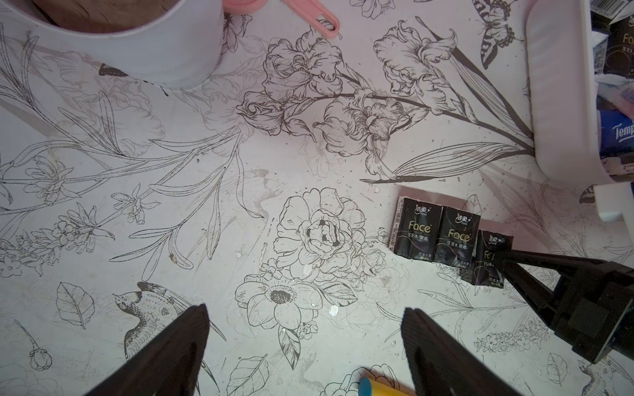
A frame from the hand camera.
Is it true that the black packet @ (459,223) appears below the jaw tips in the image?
No.
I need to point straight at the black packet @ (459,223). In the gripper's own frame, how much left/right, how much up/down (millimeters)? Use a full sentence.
To center the black packet @ (459,223) on the tool axis, the gripper moves 172 millimeters right and 55 millimeters down.
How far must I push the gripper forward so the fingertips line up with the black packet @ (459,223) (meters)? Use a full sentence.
The black packet @ (459,223) lies ahead of the gripper tips, along the gripper axis, by 0.150 meters.
